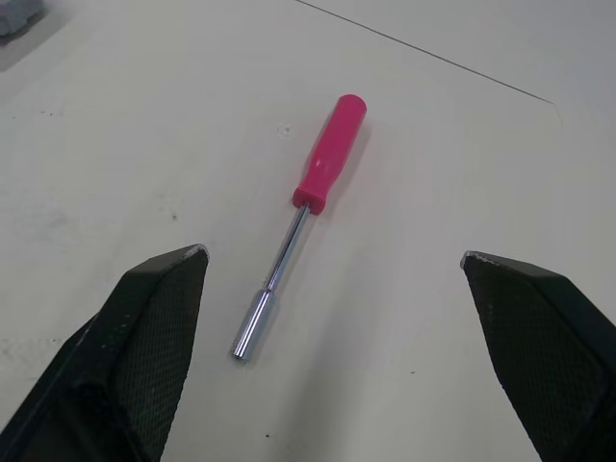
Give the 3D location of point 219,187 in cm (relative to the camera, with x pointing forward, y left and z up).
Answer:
(20.1, 4.8, 2.5)

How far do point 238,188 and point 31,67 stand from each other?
0.462 ft

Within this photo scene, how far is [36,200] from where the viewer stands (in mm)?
177

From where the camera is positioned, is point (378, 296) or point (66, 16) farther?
point (66, 16)

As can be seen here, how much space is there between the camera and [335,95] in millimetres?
250

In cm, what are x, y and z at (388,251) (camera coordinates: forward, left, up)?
(19.9, -4.1, -1.0)

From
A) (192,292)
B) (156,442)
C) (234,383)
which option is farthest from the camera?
(234,383)

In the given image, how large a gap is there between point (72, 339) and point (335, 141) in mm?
179

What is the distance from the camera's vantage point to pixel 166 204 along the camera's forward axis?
0.19m

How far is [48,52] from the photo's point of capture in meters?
0.22

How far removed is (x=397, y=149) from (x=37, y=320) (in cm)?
20.7

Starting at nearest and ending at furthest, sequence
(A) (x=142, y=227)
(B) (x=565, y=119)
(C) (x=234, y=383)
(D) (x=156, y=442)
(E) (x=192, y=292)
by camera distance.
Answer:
(D) (x=156, y=442)
(E) (x=192, y=292)
(C) (x=234, y=383)
(A) (x=142, y=227)
(B) (x=565, y=119)

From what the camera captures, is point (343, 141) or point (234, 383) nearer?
point (234, 383)

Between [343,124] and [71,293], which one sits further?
[343,124]

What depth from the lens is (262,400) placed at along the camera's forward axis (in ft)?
0.50

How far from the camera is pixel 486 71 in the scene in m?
0.31

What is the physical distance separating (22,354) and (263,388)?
95mm

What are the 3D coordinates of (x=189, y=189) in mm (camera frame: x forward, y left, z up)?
(196, 63, 23)

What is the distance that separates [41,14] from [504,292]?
30.0 cm

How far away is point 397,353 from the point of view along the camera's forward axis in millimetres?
170

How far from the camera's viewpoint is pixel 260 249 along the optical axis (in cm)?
18.6

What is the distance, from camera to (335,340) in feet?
0.56

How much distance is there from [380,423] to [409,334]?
4.2 cm
